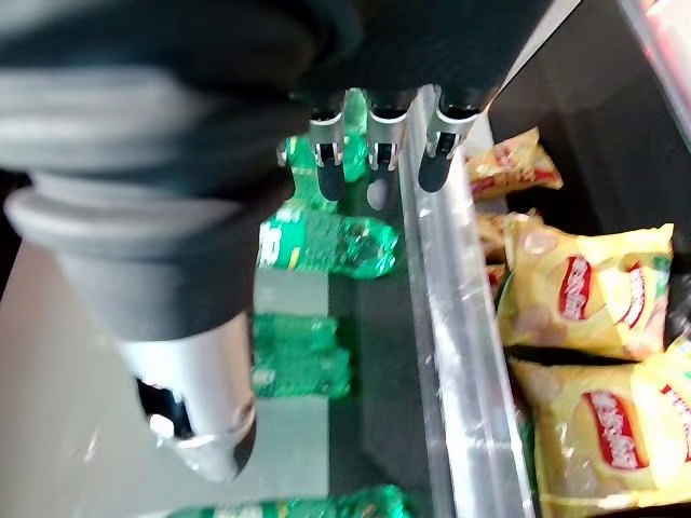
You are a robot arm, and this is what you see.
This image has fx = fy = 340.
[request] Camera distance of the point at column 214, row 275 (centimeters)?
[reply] 6.1 cm.
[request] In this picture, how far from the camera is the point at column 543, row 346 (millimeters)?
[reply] 444 mm.
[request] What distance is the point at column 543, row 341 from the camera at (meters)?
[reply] 0.429 m.
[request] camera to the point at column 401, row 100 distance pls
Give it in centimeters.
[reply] 12.8 cm.
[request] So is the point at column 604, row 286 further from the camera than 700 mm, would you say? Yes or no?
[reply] No.
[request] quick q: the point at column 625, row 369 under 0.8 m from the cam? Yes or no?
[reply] Yes.
